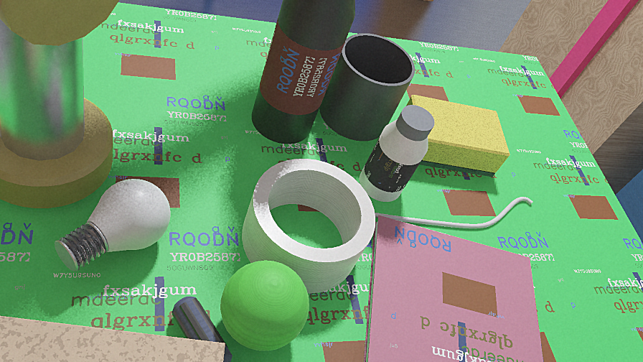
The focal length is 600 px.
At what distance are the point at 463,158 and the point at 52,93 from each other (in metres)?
0.381

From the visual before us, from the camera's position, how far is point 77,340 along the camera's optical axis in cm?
33.5

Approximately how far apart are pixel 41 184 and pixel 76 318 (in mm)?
100

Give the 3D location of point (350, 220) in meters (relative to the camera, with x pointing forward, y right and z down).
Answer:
(0.502, 0.024, 0.033)

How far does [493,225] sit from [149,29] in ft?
1.308

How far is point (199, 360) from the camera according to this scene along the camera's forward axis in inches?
13.71

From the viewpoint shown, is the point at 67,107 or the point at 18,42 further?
the point at 67,107

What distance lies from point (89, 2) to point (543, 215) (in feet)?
1.531

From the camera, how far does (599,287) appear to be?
0.570 m

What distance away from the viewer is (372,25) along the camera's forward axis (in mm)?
2234

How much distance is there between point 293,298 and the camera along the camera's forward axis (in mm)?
403

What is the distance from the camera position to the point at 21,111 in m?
0.405

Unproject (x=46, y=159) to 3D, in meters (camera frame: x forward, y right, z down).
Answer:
(0.444, -0.204, -0.016)

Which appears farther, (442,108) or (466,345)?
(442,108)

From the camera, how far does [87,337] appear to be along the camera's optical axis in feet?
1.110

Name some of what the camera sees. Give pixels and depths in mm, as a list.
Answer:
- mug (362,96): 559 mm
- bottle (397,154): 514 mm

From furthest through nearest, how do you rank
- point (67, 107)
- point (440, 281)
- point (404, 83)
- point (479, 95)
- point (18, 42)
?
point (479, 95), point (404, 83), point (440, 281), point (67, 107), point (18, 42)

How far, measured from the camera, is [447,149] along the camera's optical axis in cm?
58.9
